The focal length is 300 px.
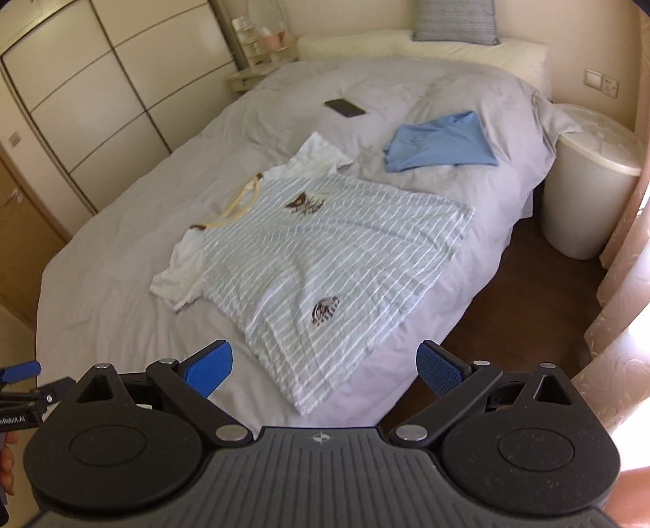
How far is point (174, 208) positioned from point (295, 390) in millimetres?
828

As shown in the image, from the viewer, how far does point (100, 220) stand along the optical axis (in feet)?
3.897

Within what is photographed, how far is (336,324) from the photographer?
0.529 metres

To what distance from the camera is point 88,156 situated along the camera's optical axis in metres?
1.655

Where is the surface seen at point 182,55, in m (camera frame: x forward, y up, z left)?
(1.741, 1.771, 1.092)

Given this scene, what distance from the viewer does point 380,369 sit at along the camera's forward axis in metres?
0.527

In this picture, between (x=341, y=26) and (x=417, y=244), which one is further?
(x=341, y=26)

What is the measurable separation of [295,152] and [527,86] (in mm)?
956

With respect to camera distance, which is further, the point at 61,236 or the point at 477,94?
the point at 61,236

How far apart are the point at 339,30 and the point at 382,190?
1393mm

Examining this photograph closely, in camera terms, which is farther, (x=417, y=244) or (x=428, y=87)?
(x=428, y=87)

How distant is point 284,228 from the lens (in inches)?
28.68

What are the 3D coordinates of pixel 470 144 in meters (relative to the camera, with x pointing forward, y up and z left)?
(0.719, 0.375, -0.420)

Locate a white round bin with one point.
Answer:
(589, 182)

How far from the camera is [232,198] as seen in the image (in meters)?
0.900

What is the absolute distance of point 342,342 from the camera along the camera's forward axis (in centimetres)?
50.8

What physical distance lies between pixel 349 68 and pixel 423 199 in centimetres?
90.1

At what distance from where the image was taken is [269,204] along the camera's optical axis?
816 millimetres
